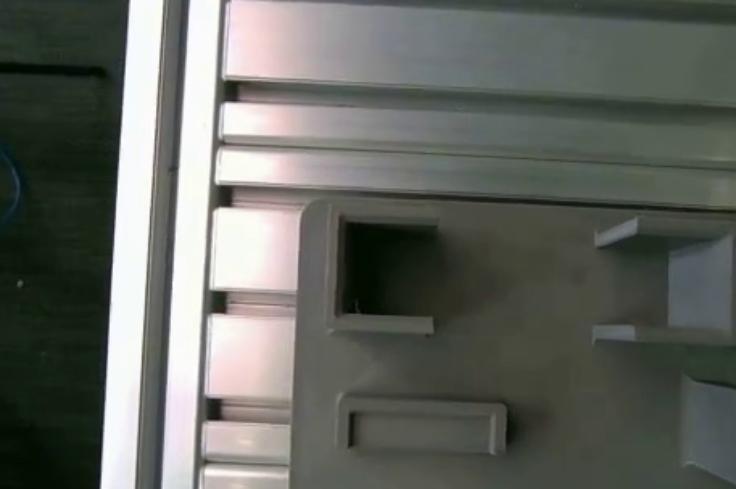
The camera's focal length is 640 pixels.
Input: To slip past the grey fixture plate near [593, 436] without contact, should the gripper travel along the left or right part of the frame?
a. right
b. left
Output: b
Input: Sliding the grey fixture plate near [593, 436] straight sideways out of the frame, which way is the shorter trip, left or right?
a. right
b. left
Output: a
